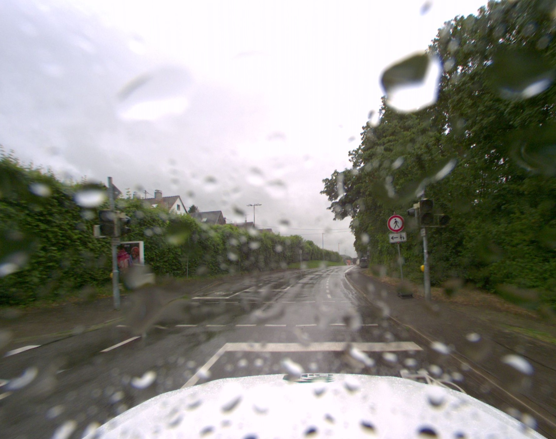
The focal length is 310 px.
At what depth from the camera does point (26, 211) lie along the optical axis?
9.82m

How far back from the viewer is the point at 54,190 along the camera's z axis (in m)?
10.8

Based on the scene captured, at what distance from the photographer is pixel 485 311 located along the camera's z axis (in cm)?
691

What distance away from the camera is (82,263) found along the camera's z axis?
11673 mm

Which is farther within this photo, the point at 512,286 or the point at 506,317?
the point at 512,286

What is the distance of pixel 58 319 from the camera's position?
27.0 feet

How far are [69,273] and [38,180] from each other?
3159mm

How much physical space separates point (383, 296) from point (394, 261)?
21.7 feet

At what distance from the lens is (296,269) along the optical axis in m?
48.8

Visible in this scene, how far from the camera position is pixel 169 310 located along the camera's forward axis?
955 cm

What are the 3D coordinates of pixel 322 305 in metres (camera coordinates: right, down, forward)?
(1.50, 2.80, 9.78)

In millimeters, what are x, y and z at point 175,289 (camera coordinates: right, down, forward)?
(-4972, 3453, 15283)

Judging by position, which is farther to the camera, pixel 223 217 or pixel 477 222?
pixel 223 217

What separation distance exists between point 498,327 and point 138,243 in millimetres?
13388

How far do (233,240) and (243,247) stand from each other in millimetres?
3035

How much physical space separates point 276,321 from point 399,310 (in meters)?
3.50

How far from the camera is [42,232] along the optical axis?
1031cm

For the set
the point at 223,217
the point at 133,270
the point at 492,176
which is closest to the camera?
the point at 492,176

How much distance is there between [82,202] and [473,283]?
1395 centimetres

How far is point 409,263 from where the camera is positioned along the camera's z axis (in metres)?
12.8

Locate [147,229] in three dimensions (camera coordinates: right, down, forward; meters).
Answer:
(-6.59, 0.60, 16.44)

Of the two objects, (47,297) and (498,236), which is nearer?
(498,236)

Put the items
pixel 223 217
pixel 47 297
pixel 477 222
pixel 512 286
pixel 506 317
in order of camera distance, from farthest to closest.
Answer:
pixel 223 217, pixel 47 297, pixel 477 222, pixel 512 286, pixel 506 317
